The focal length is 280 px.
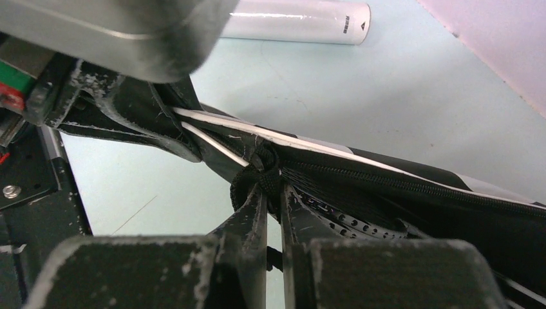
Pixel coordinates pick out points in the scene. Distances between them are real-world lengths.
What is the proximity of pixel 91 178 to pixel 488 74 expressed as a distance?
67.9 centimetres

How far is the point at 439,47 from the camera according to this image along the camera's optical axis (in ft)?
1.759

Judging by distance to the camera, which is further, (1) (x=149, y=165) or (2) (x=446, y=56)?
(2) (x=446, y=56)

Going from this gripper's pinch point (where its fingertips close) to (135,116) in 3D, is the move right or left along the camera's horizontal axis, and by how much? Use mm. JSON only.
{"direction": "left", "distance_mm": 62}

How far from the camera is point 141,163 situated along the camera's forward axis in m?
0.337

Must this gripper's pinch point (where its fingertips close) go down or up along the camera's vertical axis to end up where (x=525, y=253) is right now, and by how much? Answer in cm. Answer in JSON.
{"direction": "down", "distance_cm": 2.6}

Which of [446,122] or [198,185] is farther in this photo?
[446,122]

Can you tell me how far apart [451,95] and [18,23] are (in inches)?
21.99

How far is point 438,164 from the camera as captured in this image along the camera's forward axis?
40.6 cm

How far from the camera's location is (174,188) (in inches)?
12.94

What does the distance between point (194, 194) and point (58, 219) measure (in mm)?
141

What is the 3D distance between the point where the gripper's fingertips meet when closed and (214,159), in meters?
0.037

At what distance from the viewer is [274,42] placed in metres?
0.468

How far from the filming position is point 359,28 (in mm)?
446

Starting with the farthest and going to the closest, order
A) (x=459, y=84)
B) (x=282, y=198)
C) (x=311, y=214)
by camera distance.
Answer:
1. (x=459, y=84)
2. (x=282, y=198)
3. (x=311, y=214)

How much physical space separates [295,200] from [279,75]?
35.1 centimetres

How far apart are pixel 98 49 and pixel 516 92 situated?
678mm

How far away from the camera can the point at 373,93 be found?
17.68 inches

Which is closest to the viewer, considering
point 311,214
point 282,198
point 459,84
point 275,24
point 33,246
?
point 311,214

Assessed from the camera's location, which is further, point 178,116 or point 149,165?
point 149,165

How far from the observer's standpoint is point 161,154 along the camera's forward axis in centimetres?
34.5

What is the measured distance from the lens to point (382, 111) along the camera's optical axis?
0.435 m

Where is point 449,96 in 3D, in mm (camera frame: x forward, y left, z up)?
(476, -301, 101)

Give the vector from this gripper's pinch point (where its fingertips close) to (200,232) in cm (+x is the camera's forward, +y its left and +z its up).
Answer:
(16.1, 8.3, -6.9)

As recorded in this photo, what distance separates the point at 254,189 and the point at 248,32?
37.6cm

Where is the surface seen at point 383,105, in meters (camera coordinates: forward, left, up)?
(0.441, -0.172, 0.078)

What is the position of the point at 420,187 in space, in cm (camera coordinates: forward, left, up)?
(12.2, -6.4, -1.5)
